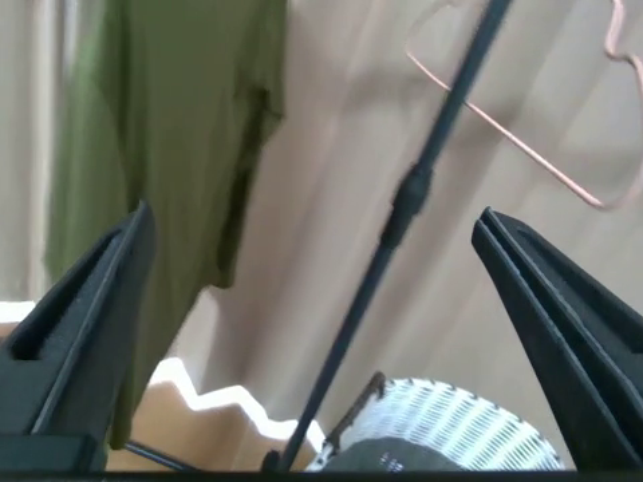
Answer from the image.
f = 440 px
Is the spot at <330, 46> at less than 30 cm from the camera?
No.
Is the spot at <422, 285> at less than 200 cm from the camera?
Yes.
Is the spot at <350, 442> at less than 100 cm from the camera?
Yes.
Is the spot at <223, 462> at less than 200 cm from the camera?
Yes.
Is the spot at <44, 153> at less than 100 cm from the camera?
Yes.
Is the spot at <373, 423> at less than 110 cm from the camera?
Yes.
